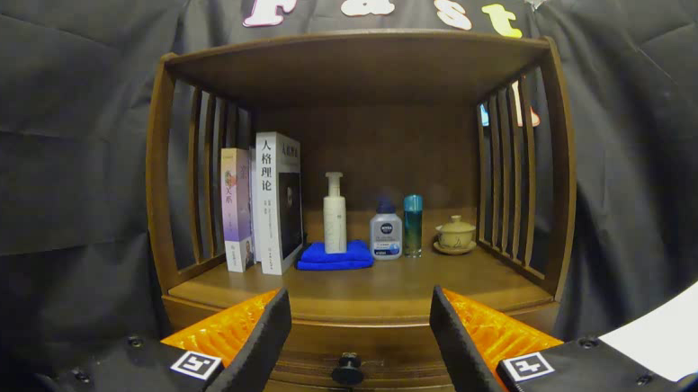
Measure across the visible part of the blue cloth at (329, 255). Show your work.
Physical size ≈ 12.4 cm
Opposite edges: (301, 257), (371, 253)
Size in pixels = √((371 - 301)² + (257 - 253)²) = 70 px
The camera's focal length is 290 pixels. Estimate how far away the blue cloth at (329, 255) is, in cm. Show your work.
Depth = focal length · physical size / size in pixels = 290 · 12.4 / 70 = 51.4 cm
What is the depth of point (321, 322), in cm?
30.2
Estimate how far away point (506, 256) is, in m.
0.47
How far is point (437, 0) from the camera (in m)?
1.15
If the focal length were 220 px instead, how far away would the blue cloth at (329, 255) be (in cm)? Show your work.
Depth = focal length · physical size / size in pixels = 220 · 12.4 / 70 = 39.0 cm
